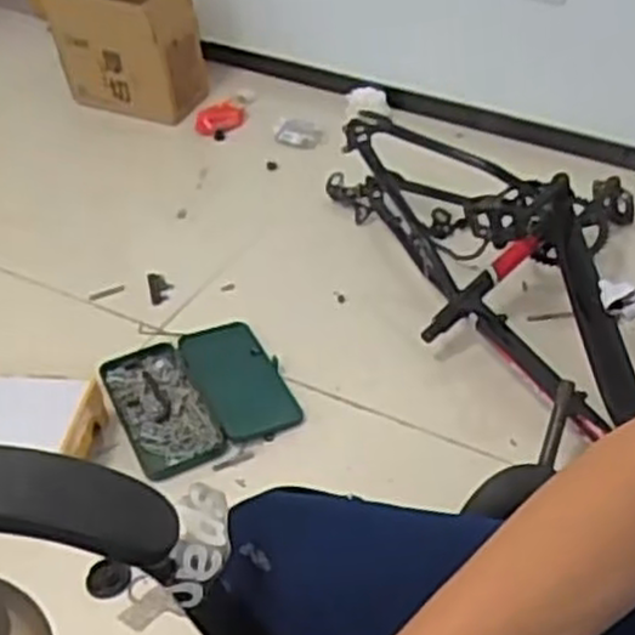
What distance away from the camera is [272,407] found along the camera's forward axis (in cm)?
133.5

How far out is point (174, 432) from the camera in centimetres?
131.0

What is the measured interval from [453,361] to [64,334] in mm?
658

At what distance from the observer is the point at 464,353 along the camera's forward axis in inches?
57.10

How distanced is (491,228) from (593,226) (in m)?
0.28

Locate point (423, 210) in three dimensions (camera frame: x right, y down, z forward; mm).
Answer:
(198, -197, 1661)

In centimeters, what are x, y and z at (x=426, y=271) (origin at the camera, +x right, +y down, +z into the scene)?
(18.8, -7.8, 152.1)

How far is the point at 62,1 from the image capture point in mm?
1773

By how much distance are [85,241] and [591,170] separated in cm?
96.3

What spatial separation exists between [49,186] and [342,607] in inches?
56.49

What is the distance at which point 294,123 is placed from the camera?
1885 millimetres

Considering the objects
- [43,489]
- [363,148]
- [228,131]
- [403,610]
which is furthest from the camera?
[228,131]

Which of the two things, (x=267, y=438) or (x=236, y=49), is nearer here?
(x=267, y=438)

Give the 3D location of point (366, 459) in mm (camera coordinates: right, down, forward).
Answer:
(72, 209, 1295)

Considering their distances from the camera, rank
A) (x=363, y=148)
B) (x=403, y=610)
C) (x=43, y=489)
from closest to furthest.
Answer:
(x=43, y=489), (x=403, y=610), (x=363, y=148)

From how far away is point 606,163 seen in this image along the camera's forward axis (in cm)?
171.5

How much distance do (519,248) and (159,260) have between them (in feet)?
2.07

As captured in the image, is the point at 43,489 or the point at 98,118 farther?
the point at 98,118

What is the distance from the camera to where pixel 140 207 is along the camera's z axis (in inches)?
68.39

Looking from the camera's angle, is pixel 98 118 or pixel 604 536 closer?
pixel 604 536

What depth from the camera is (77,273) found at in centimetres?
156.6

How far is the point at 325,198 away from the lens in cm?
171.7

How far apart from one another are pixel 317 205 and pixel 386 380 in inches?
17.38
